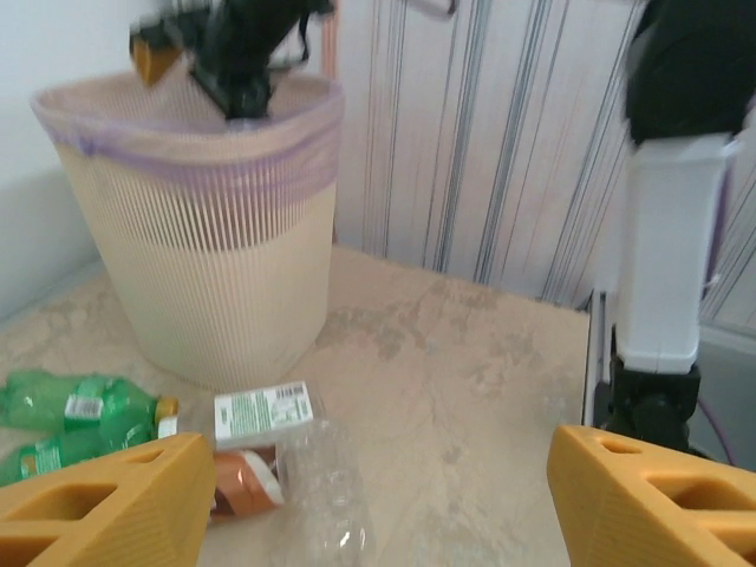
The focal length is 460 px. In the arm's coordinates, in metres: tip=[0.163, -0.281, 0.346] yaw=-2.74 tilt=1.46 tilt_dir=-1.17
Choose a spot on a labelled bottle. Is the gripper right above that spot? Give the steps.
Labelled bottle: pixel (242, 419)
Where the gripper would land: below the image
Gap right in the image ≈ -0.118 m
Gap up in the image ≈ 0.240 m
Image right, in the arm's axes = (cos(yaw), sin(yaw)) = (cos(-2.74), sin(-2.74)) = (-0.920, -0.391)
Image up, in the arm's axes = (-sin(yaw), cos(yaw)) = (0.391, -0.920)
Move = gap right × image right + gap up × image up = -0.118 × (-0.920, -0.391) + 0.240 × (0.391, -0.920) = (0.202, -0.175) m
Target = tip + move = (0.163, -0.281) + (0.202, -0.175) = (0.365, -0.456) m
Length of the move = √(0.202² + (-0.175)²) = 0.267 m
Lined up (within 0.02 m)? 0.267 ≥ 0.02, so no
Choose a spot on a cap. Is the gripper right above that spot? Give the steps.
Cap: pixel (167, 408)
Where the gripper would land: below the image
Gap right in the image ≈ -0.200 m
Gap up in the image ≈ 0.260 m
Image right, in the arm's axes = (cos(yaw), sin(yaw)) = (cos(-2.74), sin(-2.74)) = (-0.920, -0.391)
Image up, in the arm's axes = (-sin(yaw), cos(yaw)) = (0.391, -0.920)
Move = gap right × image right + gap up × image up = -0.200 × (-0.920, -0.391) + 0.260 × (0.391, -0.920) = (0.286, -0.161) m
Target = tip + move = (0.163, -0.281) + (0.286, -0.161) = (0.449, -0.442) m
Length of the move = √(0.286² + (-0.161)²) = 0.328 m
Lined up (within 0.02 m)? 0.328 ≥ 0.02, so no
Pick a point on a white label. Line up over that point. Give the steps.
White label: pixel (264, 410)
Where the gripper would land: below the image
Gap right in the image ≈ -0.100 m
Gap up in the image ≈ 0.253 m
Image right, in the arm's axes = (cos(yaw), sin(yaw)) = (cos(-2.74), sin(-2.74)) = (-0.920, -0.391)
Image up, in the arm's axes = (-sin(yaw), cos(yaw)) = (0.391, -0.920)
Move = gap right × image right + gap up × image up = -0.100 × (-0.920, -0.391) + 0.253 × (0.391, -0.920) = (0.191, -0.194) m
Target = tip + move = (0.163, -0.281) + (0.191, -0.194) = (0.354, -0.475) m
Length of the move = √(0.191² + (-0.194)²) = 0.272 m
Lined up before moving (within 0.02 m)? 0.272 ≥ 0.02, so no
